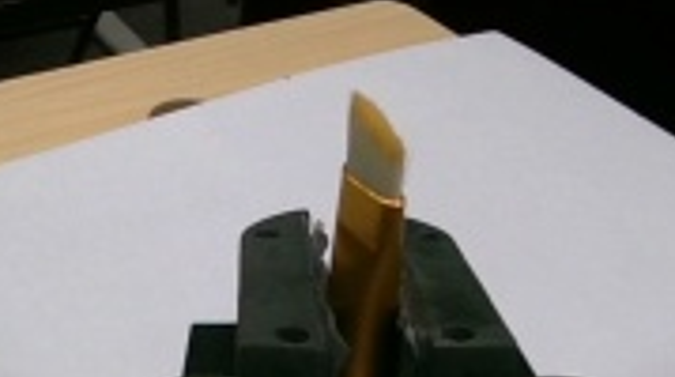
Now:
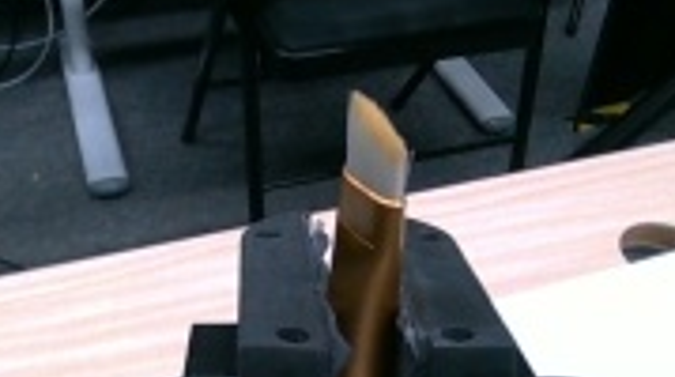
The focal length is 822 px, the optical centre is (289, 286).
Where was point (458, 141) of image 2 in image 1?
hidden
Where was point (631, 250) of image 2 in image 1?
[155, 112]
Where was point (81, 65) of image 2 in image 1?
out of view
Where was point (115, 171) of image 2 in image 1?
out of view
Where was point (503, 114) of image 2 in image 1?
hidden
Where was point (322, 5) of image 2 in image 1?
out of view
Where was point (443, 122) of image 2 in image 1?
hidden
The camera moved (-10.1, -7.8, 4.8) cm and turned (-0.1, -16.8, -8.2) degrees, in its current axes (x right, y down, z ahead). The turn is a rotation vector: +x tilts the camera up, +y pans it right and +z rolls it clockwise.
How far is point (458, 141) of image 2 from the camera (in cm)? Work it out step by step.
Same point in image 1: hidden, so can't triangulate
Estimated depth ≈ 149.2 cm
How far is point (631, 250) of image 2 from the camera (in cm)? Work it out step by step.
Same point in image 1: (155, 112)
Lens distortion: small
With the camera's turn undone = (155, 112) rotated by (0.1, 16.8, 8.2) degrees = (423, 111)
Parallax in x = 423 - 631 = -208 px
Pixels from centre = 423 - 289 = 134 px
Depth = (focal length * move right - pixels from centre * move ahead) / parallax = (822 * (-10.1) - 134 * 4.8) / (-208) = (-8302.2 - 643.2) / (-208) = -8945.4 / (-208) = 43.0 cm
